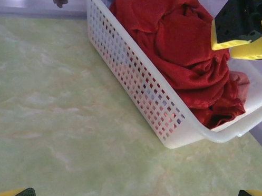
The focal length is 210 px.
Could you estimate how far the white perforated plastic basket @ (138, 80) is from the fingertips of the gripper? -> About 231 mm.
